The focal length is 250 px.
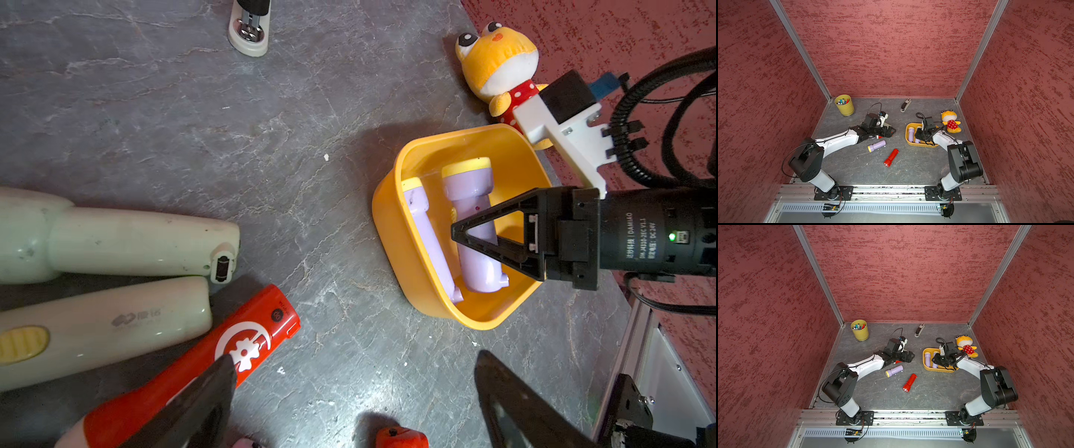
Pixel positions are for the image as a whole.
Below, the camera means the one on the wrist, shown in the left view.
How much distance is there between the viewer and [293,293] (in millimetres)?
205

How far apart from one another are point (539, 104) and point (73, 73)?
349mm

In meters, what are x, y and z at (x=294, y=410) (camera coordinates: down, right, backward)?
(0.128, -0.044, -0.182)

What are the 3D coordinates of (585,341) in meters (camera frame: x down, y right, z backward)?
(0.165, 0.340, -0.369)

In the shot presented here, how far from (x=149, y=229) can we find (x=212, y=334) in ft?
0.223

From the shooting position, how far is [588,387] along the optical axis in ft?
1.120

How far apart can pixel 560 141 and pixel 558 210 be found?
1.97 inches

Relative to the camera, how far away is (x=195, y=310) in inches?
5.66

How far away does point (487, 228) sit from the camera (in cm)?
23.3

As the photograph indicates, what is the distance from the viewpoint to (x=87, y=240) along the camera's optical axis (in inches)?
5.16

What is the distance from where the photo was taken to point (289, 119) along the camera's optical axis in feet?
0.826

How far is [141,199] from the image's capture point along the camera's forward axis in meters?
0.178

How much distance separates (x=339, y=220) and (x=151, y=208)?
0.476ft

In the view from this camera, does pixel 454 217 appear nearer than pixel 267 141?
No

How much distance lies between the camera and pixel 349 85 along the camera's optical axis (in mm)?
302

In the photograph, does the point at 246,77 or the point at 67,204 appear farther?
the point at 246,77

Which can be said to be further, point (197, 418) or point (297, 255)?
point (297, 255)
